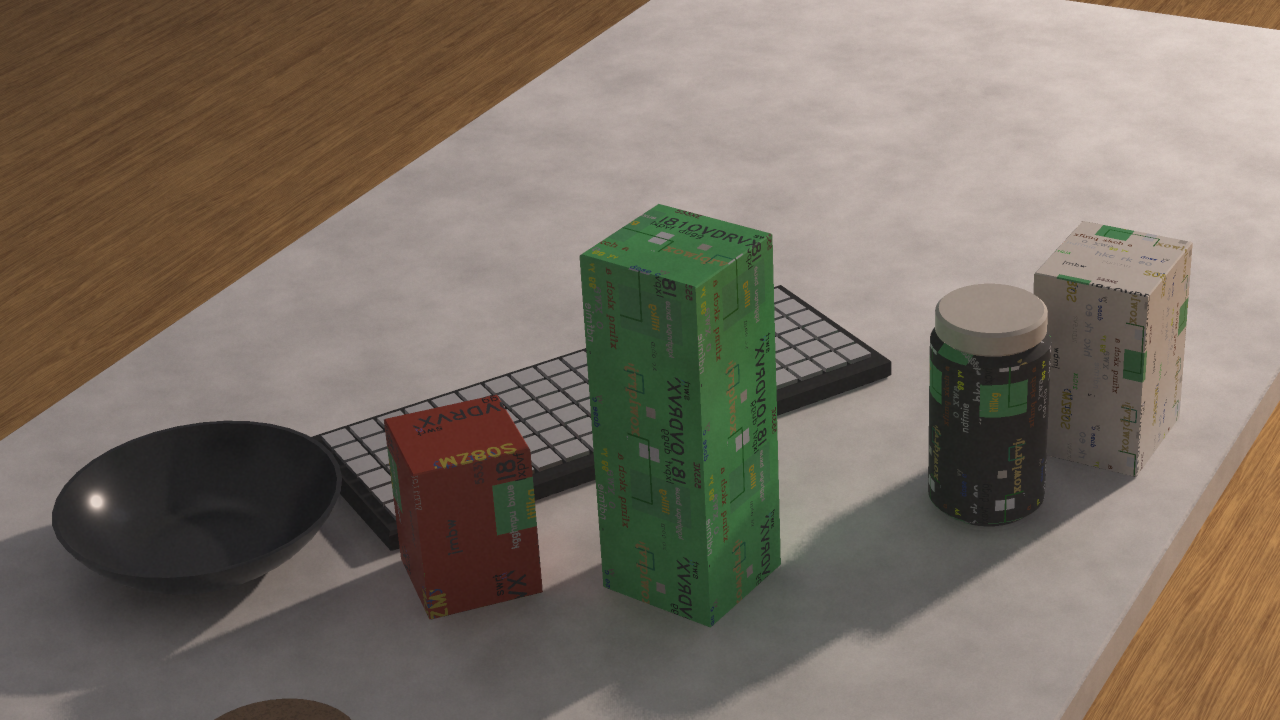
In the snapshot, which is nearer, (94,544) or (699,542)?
(699,542)

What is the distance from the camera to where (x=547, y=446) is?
1.407 meters

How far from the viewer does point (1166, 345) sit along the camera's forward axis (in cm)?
136.3

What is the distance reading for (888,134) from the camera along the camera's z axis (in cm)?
182.1

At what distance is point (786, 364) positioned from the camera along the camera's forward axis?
1475 millimetres

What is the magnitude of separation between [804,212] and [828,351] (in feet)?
0.792

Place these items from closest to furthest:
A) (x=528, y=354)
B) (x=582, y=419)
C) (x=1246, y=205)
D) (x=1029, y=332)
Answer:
1. (x=1029, y=332)
2. (x=582, y=419)
3. (x=528, y=354)
4. (x=1246, y=205)

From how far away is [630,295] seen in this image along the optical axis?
1.184 metres

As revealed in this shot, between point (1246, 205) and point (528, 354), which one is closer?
point (528, 354)

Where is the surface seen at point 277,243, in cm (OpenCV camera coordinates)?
(-49.7, -16.0, 313.3)

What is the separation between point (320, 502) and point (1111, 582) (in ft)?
1.508

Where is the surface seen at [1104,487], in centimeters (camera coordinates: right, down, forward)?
(27.7, 7.6, 136.1)

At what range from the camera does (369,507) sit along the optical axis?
4.454 ft

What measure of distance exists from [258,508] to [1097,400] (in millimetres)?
507

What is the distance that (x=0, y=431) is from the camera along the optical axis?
2.728 meters

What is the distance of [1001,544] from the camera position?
1315 millimetres

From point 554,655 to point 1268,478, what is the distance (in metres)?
1.453
